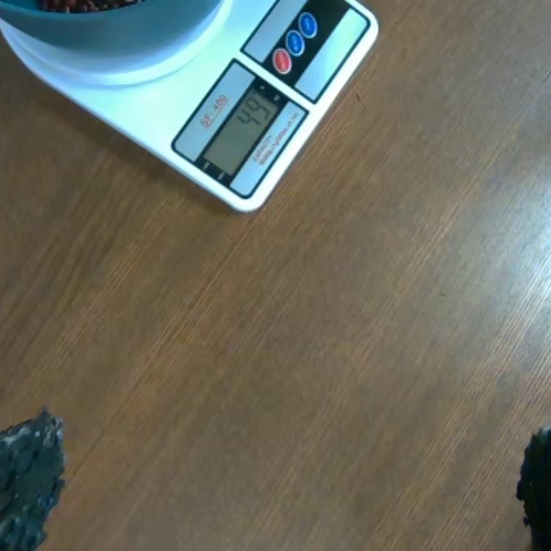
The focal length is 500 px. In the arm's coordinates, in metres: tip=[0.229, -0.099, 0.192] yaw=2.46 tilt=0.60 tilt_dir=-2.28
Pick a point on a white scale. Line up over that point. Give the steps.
White scale: at (219, 104)
Spot straight below the gripper: (289, 380)
Gap right in the image ≈ -0.044 m
Gap up in the image ≈ 0.162 m
Image right, in the arm's axes = (cos(yaw), sin(yaw)) = (cos(2.46), sin(2.46)) = (-0.777, 0.630)
Image up, in the arm's axes = (-sin(yaw), cos(yaw)) = (-0.630, -0.777)
Move = gap right × image right + gap up × image up = -0.044 × (-0.777, 0.630) + 0.162 × (-0.630, -0.777) = (-0.068, -0.154) m
Goal = tip + move = (0.229, -0.099) + (-0.068, -0.154) = (0.161, -0.253) m
Length of the move = √((-0.068)² + (-0.154)²) = 0.168 m
Already lined up (within 0.02 m)? 0.168 ≥ 0.02, so no
